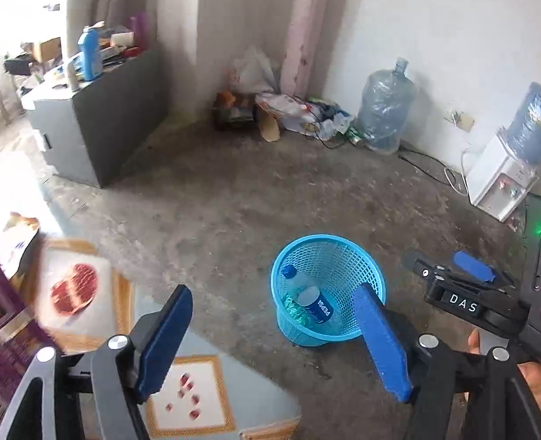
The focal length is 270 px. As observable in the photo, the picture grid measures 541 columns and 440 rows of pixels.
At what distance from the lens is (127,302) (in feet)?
0.754

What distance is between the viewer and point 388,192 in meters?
1.094

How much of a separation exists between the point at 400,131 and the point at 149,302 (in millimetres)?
1402

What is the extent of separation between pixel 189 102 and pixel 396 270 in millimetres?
1185

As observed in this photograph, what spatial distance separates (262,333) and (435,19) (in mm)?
1567

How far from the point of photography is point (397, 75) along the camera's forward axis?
1.096 m

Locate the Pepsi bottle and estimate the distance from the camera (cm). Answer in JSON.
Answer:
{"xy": [307, 298], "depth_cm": 62.4}

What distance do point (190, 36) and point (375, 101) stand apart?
0.931 meters

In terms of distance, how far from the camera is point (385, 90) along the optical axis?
3.660ft

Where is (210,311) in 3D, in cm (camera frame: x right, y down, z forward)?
(-16.3, 24.8, 69.8)

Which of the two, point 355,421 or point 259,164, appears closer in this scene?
point 355,421

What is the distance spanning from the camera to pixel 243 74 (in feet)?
4.130

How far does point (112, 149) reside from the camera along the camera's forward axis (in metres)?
0.927

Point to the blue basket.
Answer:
(366,256)

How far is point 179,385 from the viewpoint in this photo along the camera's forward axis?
18.8cm

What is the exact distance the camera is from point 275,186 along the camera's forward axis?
1.033m

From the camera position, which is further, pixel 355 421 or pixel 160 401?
pixel 355 421

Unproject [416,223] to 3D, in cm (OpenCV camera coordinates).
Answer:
(59.0, 1.5, 99.2)

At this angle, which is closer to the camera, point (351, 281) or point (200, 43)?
point (351, 281)
